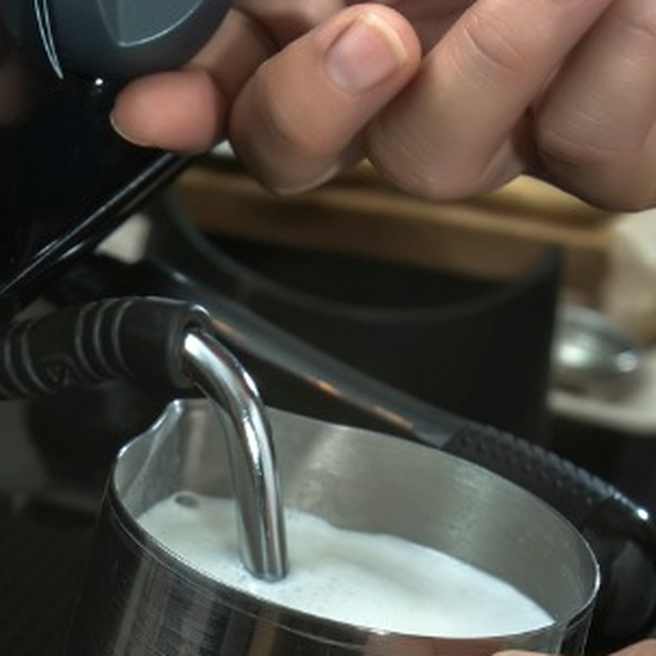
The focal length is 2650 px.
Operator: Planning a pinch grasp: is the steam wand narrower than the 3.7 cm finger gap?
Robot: yep
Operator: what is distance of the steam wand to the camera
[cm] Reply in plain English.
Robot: It's 45.2 cm away.
